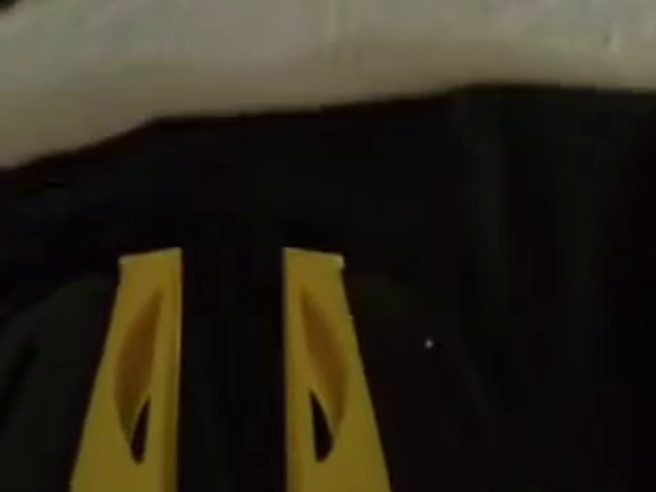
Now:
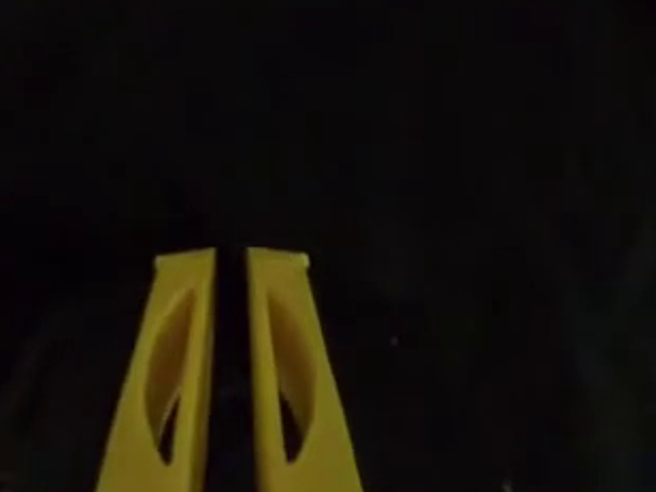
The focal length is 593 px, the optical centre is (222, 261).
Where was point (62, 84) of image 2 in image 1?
out of view
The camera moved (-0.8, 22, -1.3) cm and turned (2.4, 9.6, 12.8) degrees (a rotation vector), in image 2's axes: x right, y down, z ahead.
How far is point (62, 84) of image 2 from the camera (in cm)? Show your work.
Match in image 1: out of view, so can't triangulate
Depth by eye: about 20.5 cm
